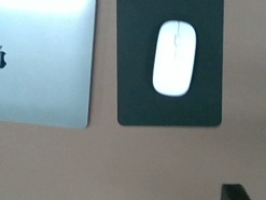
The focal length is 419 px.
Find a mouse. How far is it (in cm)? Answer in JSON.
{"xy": [172, 58], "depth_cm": 63.0}
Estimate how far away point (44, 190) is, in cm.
69.0
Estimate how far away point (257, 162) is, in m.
0.662
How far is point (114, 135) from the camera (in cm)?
67.2
